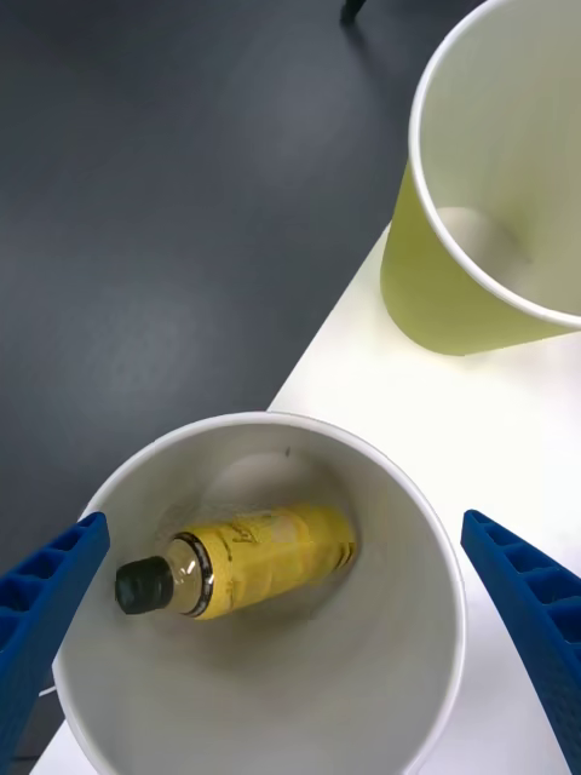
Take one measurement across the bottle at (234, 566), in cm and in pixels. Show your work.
Physical size ≈ 5.7 cm
Endpoints: (220, 523), (247, 604)
Size in pixels = √((247 − 220)² + (604 − 523)²) = 85 px
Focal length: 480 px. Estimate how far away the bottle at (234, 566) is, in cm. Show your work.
Distance from the camera = focal length × physical size ÷ size in pixels = 480 × 5.7 ÷ 85 = 32.2 cm
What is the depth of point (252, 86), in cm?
126.8
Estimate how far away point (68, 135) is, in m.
1.283
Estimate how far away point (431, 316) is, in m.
0.379
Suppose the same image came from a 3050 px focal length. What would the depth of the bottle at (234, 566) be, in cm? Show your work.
Distance from the camera = focal length × physical size ÷ size in pixels = 3050 × 5.7 ÷ 85 = 204.5 cm
